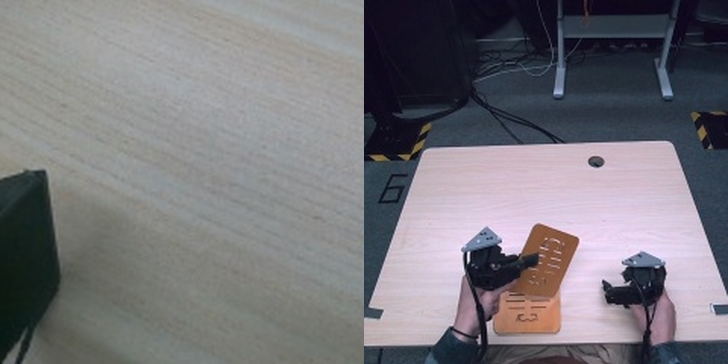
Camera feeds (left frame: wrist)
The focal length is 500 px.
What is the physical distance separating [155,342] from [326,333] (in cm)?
3.2

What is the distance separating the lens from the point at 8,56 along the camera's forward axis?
0.417 ft

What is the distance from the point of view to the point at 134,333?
97 millimetres

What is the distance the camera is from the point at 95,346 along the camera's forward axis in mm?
97

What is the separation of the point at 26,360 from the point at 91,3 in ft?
0.282

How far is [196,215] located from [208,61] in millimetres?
39

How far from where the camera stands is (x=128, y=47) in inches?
4.89

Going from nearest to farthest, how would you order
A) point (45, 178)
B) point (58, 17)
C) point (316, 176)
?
point (45, 178), point (316, 176), point (58, 17)

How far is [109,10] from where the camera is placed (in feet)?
0.426

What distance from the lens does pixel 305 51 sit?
11.8 cm

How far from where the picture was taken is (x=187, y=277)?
0.326 feet

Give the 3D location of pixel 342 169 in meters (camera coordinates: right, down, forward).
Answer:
(0.034, -0.003, 0.104)

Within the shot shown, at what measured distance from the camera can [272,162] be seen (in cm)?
10.7

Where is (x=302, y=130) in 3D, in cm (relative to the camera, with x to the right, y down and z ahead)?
(2.7, -1.2, 10.9)

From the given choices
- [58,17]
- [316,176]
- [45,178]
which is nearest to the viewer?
[45,178]

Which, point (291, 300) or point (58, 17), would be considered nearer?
point (291, 300)

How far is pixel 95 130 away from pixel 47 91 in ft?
0.054

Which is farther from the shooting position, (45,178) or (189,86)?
(189,86)

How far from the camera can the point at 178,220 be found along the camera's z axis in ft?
0.343

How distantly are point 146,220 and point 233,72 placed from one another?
1.61 inches

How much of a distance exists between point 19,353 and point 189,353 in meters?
0.031

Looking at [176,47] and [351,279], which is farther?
[176,47]

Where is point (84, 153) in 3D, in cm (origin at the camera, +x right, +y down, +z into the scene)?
(-2.1, -0.6, 11.4)
